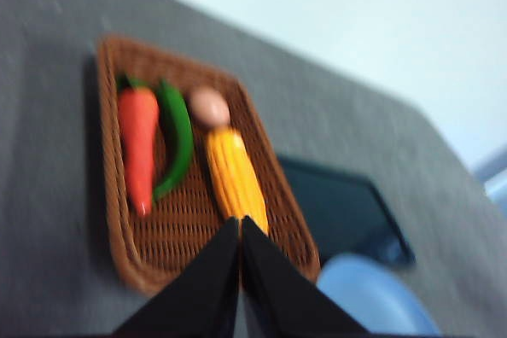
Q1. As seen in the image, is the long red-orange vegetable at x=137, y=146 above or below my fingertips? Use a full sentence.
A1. In the image, the long red-orange vegetable at x=137, y=146 is above the fingertips.

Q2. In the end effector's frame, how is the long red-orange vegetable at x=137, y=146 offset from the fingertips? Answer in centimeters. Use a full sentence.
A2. Using the gripper's own axes, the move from the fingertips to the long red-orange vegetable at x=137, y=146 is 9.8 cm left, 6.8 cm down and 23.3 cm forward.

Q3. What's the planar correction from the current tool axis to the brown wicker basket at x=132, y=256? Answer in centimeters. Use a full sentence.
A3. The alignment correction needed for the brown wicker basket at x=132, y=256 in the gripper frame is 7.3 cm left and 9.8 cm down.

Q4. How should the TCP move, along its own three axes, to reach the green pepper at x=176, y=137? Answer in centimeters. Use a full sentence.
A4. The TCP reaches the green pepper at x=176, y=137 after a tool-frame translation of 7.0 cm left, 7.9 cm down and 28.2 cm forward.

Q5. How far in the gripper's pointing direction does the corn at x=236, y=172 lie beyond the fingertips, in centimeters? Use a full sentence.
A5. The forward offset of the corn at x=236, y=172 from the gripper's fingertips along the gripper's axis is 25.4 cm.

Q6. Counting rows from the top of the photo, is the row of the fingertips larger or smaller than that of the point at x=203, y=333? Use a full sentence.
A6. The row number is smaller for the fingertips.

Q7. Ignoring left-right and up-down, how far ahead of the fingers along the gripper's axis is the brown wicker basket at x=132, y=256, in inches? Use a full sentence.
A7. Counting only the direction the gripper points, the brown wicker basket at x=132, y=256 is ahead of the jaw tips by 4.4 in.

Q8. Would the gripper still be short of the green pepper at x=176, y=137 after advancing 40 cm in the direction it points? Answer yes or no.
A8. no

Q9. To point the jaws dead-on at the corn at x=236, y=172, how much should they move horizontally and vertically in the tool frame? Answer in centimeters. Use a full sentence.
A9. The sideways and vertical offset from the gripper's axis to the corn at x=236, y=172 is 0.6 cm left and 10.6 cm down.

